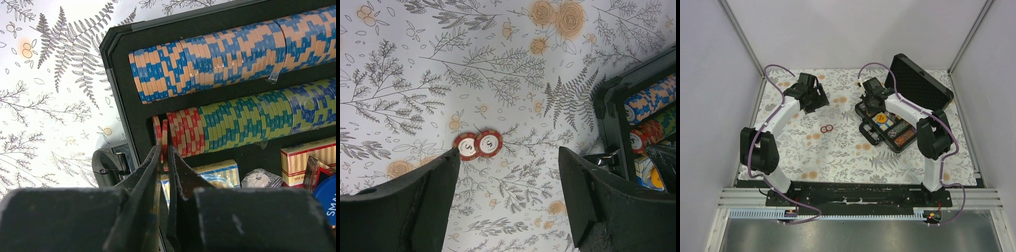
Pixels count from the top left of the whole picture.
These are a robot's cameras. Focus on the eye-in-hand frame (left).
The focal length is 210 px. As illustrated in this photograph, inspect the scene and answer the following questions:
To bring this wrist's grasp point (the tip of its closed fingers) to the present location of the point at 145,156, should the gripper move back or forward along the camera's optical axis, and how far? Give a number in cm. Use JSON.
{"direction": "forward", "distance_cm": 2.4}

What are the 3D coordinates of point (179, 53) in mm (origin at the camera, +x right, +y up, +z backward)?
(8, 49, -138)

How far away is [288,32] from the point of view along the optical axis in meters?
0.14

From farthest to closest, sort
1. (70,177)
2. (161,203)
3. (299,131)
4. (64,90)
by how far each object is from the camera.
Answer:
(70,177), (64,90), (161,203), (299,131)

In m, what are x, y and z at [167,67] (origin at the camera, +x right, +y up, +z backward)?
(0.000, 0.039, -0.138)

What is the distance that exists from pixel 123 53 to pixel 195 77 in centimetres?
5.6

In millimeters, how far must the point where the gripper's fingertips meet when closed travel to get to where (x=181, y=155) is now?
17

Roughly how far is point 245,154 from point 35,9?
0.745ft

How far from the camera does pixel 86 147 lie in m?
0.23

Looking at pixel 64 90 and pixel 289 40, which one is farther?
pixel 64 90

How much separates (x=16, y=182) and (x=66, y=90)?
0.13 metres

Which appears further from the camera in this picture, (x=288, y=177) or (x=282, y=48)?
(x=288, y=177)

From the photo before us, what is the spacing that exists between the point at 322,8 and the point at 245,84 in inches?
2.78

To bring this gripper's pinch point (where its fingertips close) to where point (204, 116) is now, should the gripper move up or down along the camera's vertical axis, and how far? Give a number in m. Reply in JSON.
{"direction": "up", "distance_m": 0.025}

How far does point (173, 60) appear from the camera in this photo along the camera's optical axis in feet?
0.45

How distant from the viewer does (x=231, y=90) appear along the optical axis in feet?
0.53

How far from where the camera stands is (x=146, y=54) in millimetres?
141

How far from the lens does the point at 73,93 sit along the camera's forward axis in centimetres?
20.8

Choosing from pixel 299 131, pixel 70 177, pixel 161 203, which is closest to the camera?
pixel 299 131

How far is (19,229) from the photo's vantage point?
30mm

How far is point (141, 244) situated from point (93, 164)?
16.6cm

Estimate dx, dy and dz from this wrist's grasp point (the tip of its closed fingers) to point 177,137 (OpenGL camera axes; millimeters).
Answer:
(10, 9, -3)

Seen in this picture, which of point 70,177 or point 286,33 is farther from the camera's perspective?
point 70,177

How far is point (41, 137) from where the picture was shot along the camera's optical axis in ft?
0.72

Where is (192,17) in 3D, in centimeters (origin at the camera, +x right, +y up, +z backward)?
(1.8, 7.7, -14.4)

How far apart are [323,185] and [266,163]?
44mm

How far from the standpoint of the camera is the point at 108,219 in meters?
0.03
